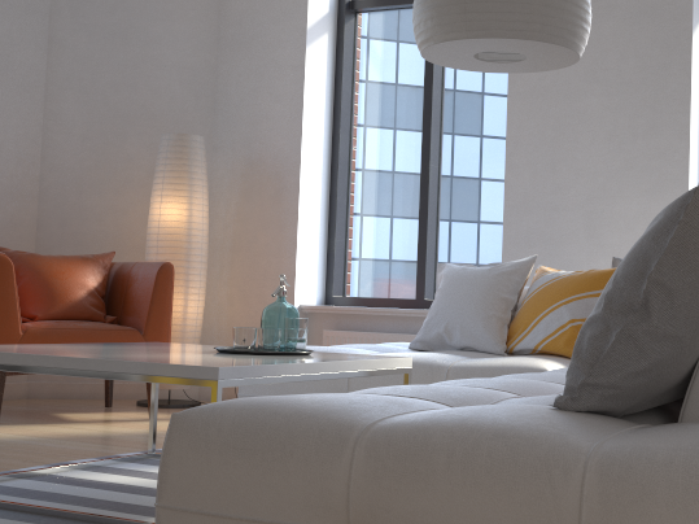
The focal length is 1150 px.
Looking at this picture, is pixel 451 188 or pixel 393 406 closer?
pixel 393 406

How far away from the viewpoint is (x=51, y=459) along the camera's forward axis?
4.37 meters

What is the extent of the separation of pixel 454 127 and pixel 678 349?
4828 millimetres

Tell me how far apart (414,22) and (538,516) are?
232cm

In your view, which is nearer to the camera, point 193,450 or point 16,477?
point 193,450

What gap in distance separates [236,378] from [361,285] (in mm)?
4081

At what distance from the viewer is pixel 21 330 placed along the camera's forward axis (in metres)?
5.54

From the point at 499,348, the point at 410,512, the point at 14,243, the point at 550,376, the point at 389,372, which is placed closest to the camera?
the point at 410,512

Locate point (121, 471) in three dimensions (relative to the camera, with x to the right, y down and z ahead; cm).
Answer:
(-78, 72, 405)

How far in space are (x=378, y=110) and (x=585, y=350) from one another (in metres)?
5.10

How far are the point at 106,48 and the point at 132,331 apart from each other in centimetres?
205

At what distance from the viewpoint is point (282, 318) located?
3844 mm

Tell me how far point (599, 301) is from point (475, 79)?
476 centimetres

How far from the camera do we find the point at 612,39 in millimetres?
5884

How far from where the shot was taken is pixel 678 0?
18.8 feet

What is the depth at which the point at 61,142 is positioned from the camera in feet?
22.7

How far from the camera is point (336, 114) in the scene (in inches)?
279

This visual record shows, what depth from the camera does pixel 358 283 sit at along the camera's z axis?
23.3 feet

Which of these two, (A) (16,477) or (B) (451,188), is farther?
(B) (451,188)

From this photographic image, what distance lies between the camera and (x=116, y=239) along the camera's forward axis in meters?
6.98

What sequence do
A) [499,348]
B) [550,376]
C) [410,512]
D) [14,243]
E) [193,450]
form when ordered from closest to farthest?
1. [410,512]
2. [193,450]
3. [550,376]
4. [499,348]
5. [14,243]

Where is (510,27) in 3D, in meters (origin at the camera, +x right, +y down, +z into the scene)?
(0.50, -0.73, 3.53)

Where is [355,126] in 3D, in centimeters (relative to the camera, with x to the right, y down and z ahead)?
(4, -85, 717)
